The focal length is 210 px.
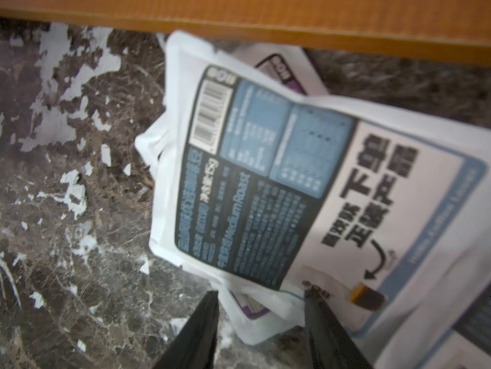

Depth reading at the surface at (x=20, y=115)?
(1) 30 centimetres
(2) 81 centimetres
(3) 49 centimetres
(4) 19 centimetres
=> (4)
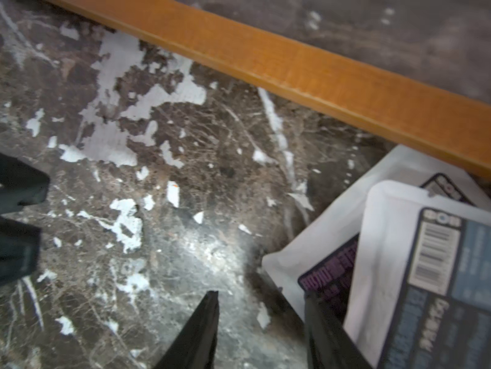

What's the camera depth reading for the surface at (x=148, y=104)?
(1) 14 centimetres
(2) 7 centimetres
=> (1)
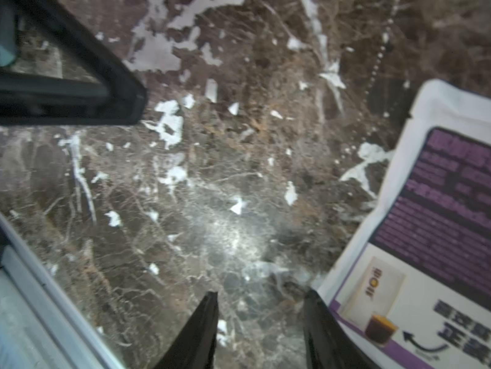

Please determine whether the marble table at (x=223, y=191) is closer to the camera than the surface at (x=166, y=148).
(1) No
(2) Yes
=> (2)
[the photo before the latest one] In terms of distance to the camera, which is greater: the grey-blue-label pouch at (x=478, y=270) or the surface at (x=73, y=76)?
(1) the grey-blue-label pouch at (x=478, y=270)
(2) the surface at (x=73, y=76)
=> (2)
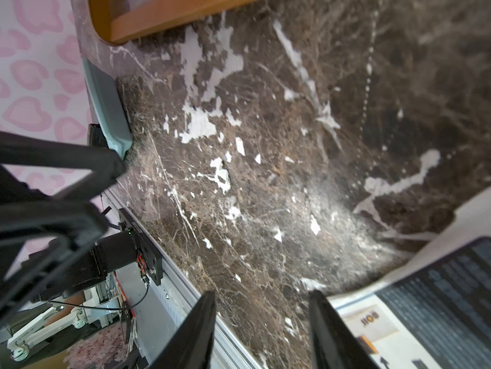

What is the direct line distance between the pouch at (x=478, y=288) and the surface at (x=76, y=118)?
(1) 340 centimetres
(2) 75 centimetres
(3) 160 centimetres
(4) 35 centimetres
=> (2)
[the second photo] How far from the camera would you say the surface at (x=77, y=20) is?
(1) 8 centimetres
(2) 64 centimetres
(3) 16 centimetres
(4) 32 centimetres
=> (3)
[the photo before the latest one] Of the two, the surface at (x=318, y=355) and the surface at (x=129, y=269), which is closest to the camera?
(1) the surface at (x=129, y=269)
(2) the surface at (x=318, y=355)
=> (2)
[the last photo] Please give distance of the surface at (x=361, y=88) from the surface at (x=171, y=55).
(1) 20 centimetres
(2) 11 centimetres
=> (1)
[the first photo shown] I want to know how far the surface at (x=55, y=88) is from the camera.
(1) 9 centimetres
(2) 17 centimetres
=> (2)
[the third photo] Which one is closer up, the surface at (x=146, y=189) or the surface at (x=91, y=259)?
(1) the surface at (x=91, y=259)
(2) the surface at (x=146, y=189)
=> (2)
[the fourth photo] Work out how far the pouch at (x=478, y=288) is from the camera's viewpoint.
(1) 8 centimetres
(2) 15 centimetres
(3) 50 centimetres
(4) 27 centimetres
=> (1)
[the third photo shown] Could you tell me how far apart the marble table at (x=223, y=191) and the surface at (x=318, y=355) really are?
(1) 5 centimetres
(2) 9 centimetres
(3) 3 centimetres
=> (2)
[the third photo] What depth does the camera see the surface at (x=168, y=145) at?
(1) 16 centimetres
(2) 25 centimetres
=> (1)
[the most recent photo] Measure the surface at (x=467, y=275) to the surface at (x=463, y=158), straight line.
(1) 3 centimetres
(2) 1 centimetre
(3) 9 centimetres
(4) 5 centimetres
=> (4)
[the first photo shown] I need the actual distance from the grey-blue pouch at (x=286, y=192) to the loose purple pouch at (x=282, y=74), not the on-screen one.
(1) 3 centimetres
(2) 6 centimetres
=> (2)
